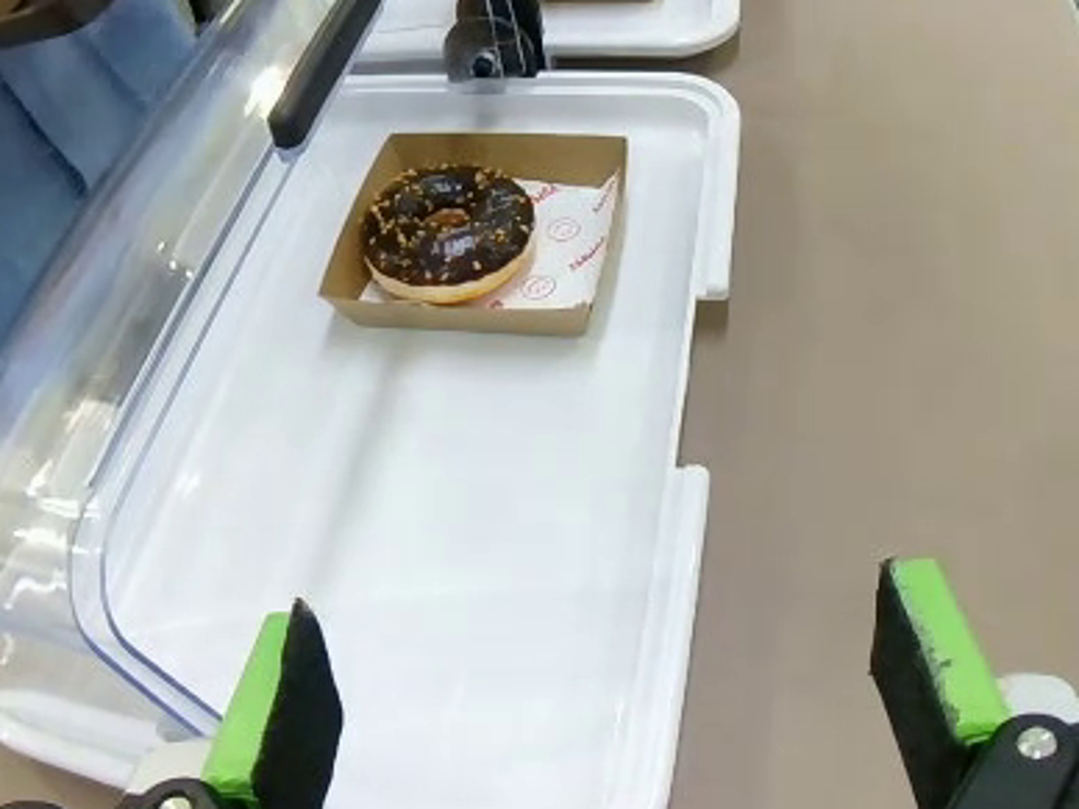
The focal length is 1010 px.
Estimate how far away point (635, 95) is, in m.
0.59
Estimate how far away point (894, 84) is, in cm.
60.5
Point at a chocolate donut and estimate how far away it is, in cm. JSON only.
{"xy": [446, 229], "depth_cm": 52.5}
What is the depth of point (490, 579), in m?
0.42
